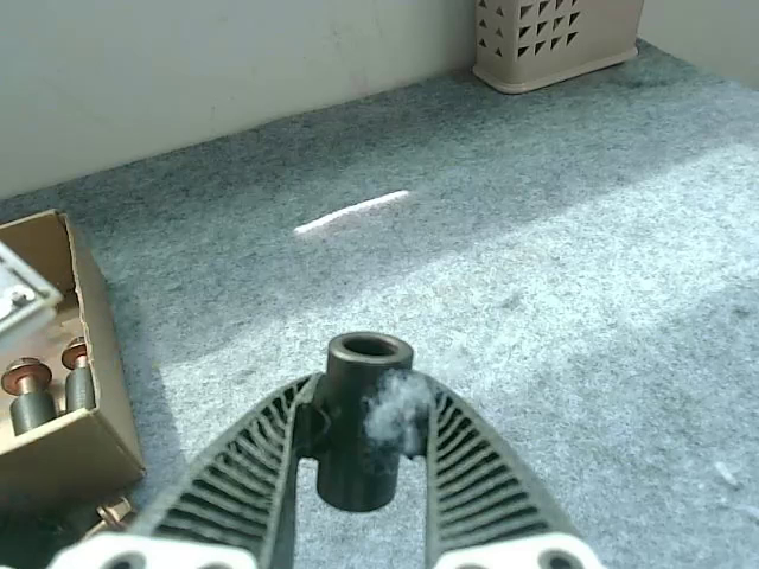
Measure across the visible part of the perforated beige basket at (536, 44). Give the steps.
True size ≈ 14.0 cm
Edge pixels: (477, 46), (635, 46)
Size in pixels = 635 − 477 = 158 px
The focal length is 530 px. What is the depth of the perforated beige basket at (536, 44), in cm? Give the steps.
Depth = focal length × true size ÷ size in pixels = 530 × 14.0 ÷ 158 = 47.0 cm
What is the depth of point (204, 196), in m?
0.385
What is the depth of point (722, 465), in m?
0.216
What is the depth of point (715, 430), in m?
0.227
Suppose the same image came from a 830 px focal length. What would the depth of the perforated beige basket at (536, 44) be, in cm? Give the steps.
Depth = focal length × true size ÷ size in pixels = 830 × 14.0 ÷ 158 = 73.5 cm
